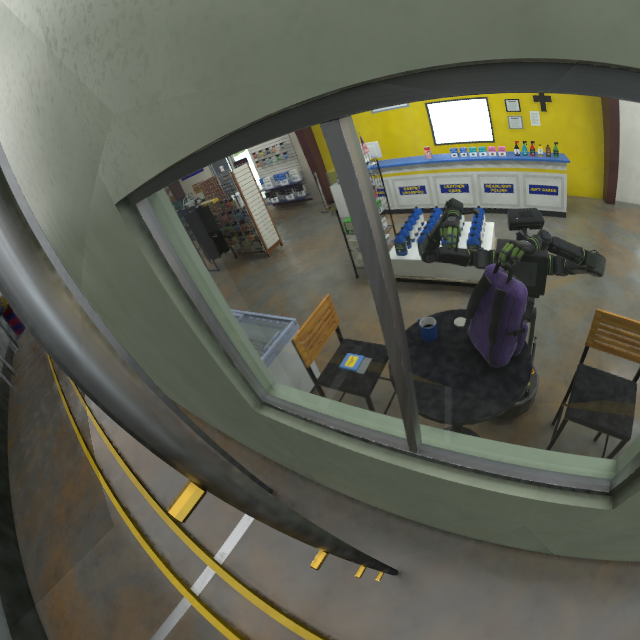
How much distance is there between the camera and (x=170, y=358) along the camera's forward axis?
1.722 m

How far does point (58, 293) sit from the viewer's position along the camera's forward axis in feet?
0.490

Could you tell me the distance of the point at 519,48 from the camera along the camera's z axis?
0.167 meters

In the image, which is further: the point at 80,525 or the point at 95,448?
the point at 95,448

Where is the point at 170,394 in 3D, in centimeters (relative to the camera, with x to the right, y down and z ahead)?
(-165.3, 82.4, 302.8)

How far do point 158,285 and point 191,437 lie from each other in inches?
36.83

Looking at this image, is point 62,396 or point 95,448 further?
point 62,396

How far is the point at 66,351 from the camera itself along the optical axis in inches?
6.15

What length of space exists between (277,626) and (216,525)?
0.960m

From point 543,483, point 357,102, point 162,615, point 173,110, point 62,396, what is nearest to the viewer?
point 357,102

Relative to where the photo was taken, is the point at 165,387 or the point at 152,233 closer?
the point at 152,233

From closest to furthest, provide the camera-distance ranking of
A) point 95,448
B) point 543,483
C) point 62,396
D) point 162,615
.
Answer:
point 543,483
point 162,615
point 95,448
point 62,396

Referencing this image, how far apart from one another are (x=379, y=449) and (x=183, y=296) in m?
0.952

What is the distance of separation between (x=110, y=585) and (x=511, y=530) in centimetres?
319.7

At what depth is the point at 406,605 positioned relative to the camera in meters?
1.180

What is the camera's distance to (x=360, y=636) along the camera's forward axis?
3.567ft

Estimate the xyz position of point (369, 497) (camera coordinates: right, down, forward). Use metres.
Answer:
(0.303, 1.085, 1.632)

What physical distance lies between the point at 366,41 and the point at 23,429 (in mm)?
7857

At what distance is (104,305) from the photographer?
6.529ft

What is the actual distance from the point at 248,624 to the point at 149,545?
113.1 centimetres

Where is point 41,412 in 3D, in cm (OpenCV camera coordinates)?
(-575.5, 191.2, 422.4)

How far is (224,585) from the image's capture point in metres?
1.526

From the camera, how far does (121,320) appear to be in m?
1.918
